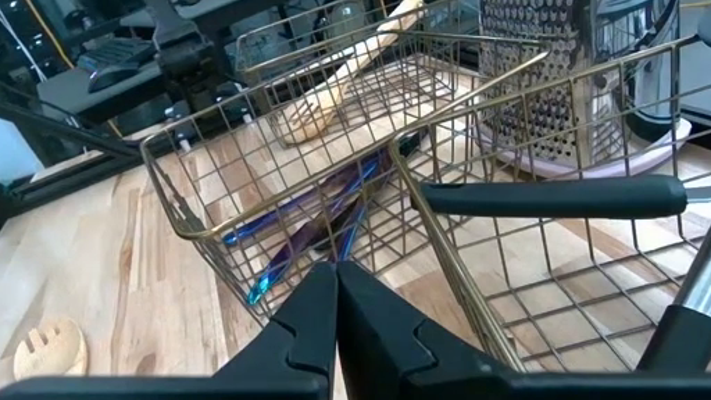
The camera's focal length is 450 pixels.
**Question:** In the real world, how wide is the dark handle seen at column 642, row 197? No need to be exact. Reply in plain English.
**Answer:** The physical width of the dark handle seen at column 642, row 197 comes out to 17 mm.

